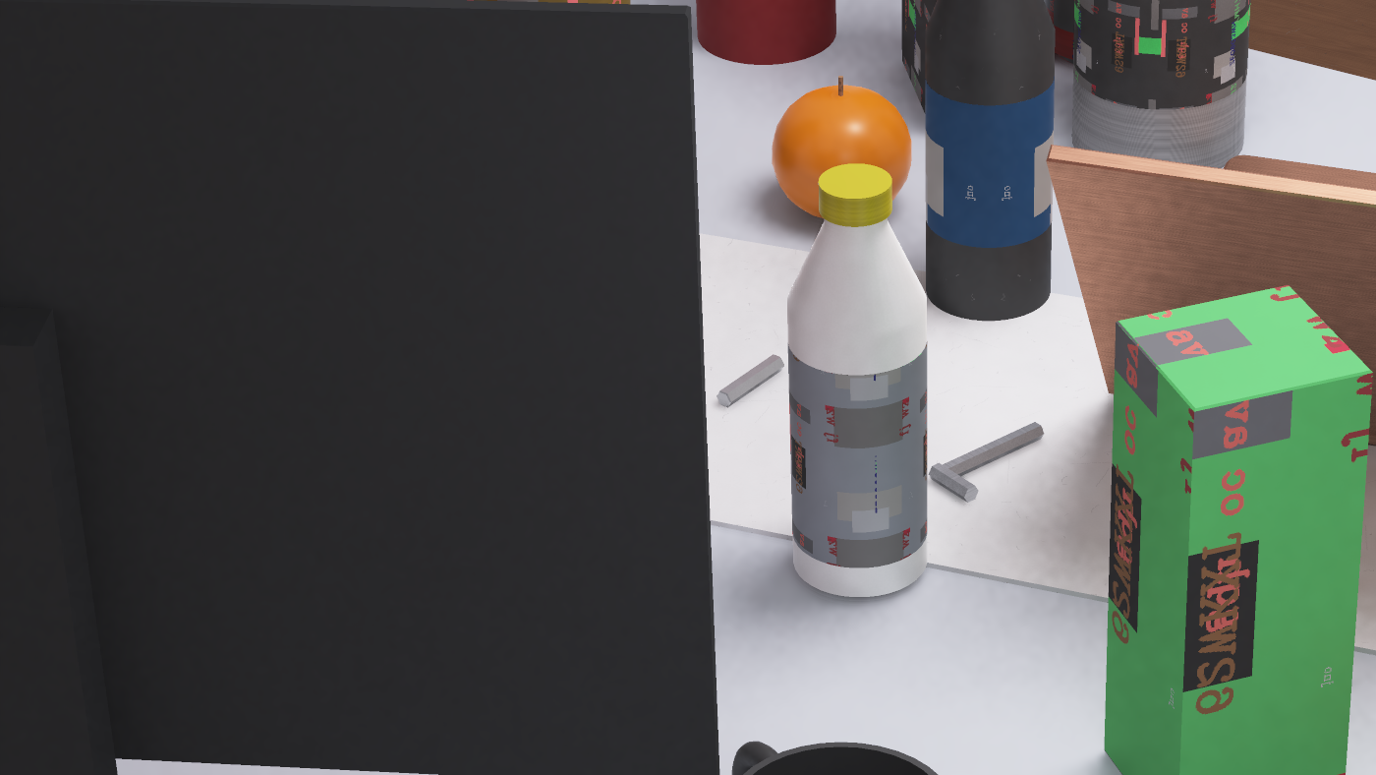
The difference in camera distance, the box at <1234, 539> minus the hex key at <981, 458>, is -30cm.
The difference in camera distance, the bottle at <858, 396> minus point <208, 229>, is 29cm.
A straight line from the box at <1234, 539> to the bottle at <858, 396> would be 22cm long.
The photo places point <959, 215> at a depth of 181cm.
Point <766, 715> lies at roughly 158cm from the camera.
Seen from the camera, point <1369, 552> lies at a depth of 166cm.
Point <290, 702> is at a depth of 140cm.
